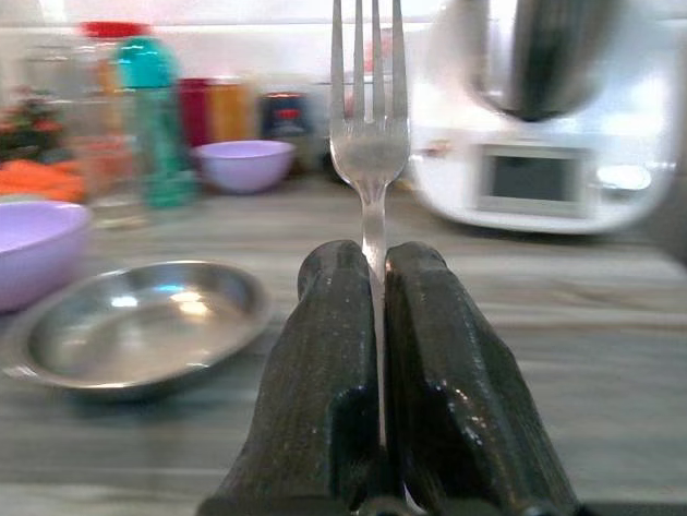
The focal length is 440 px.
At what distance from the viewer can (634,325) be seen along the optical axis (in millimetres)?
327

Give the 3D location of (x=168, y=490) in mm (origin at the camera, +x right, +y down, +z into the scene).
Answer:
(-78, 104, 198)

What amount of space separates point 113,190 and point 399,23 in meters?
0.48

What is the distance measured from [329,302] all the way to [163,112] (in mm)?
567

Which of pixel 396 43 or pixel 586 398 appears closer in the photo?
pixel 396 43

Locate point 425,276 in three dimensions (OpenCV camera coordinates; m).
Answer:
(0.015, 0.003, 0.079)

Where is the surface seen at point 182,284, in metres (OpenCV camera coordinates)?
(-0.123, 0.020, 0.337)

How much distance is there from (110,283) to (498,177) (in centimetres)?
39.5

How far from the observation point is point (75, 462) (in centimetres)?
21.2

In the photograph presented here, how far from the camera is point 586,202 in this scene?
1.503 ft

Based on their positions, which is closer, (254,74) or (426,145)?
(426,145)

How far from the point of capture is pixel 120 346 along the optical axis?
0.965ft

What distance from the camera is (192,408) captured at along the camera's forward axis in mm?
244

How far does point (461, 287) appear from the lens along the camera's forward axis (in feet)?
0.26

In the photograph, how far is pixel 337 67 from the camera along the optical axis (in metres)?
0.13

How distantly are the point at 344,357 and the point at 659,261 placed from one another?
0.48 metres

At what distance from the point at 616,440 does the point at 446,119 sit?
393 mm

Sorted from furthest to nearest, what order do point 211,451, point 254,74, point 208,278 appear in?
1. point 254,74
2. point 208,278
3. point 211,451

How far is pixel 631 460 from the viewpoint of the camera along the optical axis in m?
0.21

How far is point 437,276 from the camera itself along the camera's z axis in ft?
0.26

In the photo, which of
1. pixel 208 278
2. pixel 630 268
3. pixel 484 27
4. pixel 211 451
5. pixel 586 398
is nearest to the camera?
pixel 211 451

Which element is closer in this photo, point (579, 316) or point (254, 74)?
point (579, 316)

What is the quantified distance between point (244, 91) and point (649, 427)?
2.250 ft
